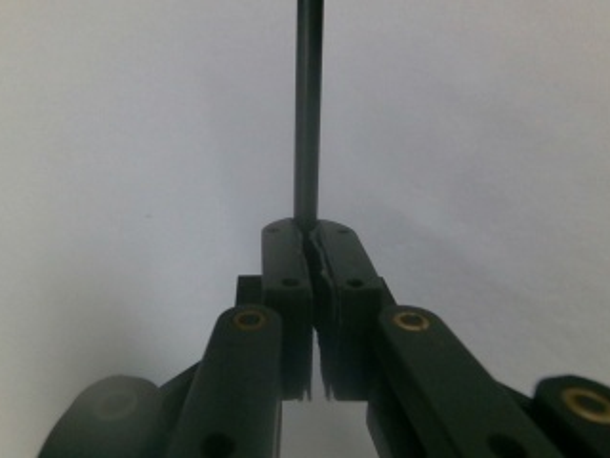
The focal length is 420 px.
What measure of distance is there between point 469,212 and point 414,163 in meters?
0.027

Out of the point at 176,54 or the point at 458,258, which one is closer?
the point at 458,258

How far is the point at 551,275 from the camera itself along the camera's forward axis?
146 millimetres

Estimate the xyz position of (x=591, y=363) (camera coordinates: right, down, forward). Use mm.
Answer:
(88, 42, 136)

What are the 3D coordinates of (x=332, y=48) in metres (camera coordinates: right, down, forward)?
(0.012, -0.080, 0.185)

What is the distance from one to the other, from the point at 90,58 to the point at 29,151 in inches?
2.14

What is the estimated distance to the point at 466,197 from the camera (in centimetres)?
15.7

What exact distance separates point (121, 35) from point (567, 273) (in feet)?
0.703

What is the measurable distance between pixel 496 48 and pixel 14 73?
223 millimetres

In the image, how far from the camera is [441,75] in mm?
177

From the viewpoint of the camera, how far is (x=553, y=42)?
0.179 metres

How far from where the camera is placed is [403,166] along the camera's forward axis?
16.3 centimetres

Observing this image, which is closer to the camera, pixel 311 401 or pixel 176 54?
pixel 311 401

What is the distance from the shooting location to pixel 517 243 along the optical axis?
0.493 ft

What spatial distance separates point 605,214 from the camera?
153mm

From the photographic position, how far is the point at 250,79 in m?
0.181

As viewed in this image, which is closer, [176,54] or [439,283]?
[439,283]

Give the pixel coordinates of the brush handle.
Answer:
(305, 105)
